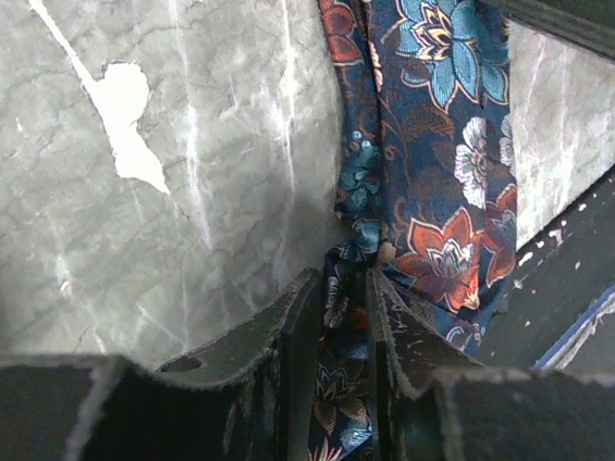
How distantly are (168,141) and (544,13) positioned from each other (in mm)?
99

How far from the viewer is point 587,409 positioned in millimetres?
30

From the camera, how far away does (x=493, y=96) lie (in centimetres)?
15.6

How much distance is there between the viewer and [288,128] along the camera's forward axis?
142mm

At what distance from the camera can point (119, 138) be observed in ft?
0.41

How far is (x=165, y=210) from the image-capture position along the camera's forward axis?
13.3 cm

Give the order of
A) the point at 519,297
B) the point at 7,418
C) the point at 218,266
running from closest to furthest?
the point at 7,418
the point at 218,266
the point at 519,297

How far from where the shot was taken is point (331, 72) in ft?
0.47

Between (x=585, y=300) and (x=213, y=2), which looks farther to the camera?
(x=585, y=300)

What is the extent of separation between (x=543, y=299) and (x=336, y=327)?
0.12 metres

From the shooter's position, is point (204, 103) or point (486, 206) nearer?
point (204, 103)

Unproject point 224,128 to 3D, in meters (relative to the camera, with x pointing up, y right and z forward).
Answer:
(0.028, -0.023, 0.134)

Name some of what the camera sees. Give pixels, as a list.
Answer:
- tie (423, 144)

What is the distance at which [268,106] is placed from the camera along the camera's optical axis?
0.14 metres

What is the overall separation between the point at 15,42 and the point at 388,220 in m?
0.11

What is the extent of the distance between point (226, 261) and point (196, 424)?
0.10 meters

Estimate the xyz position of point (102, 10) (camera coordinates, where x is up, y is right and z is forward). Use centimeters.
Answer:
(5.2, -4.8, 11.5)

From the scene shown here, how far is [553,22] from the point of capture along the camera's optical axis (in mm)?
102
